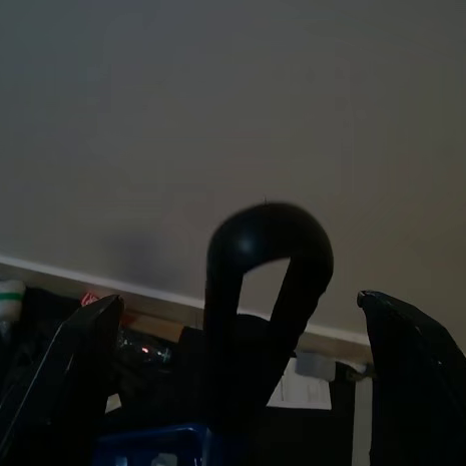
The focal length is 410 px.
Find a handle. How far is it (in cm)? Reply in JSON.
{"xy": [268, 233], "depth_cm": 7.1}
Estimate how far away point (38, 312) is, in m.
0.838
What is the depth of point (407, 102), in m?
0.374
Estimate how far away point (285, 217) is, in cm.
7.3
